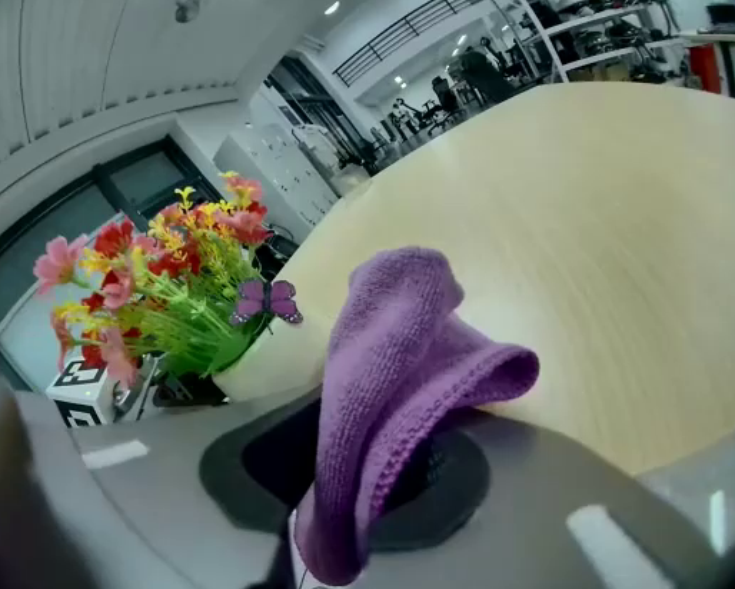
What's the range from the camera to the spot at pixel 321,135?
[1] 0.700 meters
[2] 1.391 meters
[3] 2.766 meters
[3] 2.766 meters
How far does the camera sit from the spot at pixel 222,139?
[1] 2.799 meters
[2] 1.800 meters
[2] 1.800 meters
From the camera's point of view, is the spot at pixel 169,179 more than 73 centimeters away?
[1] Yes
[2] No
[1] Yes
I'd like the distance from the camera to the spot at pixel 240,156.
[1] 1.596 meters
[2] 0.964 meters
[1] 1.596 meters
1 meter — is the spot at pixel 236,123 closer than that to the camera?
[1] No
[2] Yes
[1] No
